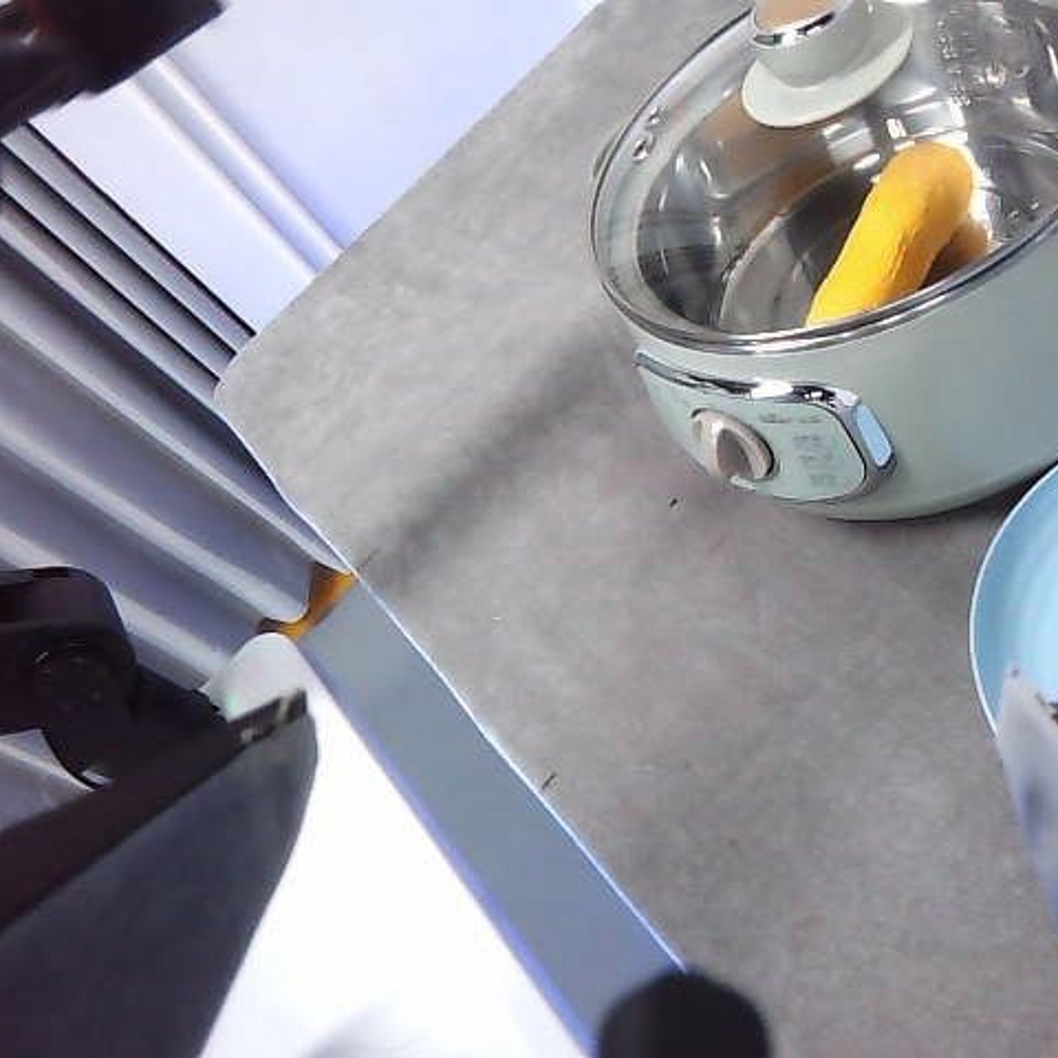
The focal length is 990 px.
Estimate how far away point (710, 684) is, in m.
0.455
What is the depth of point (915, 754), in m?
0.396
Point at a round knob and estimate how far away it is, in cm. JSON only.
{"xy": [730, 450], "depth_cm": 41.0}
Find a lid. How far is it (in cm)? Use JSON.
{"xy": [726, 210], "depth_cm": 49.2}
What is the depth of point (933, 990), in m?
0.348
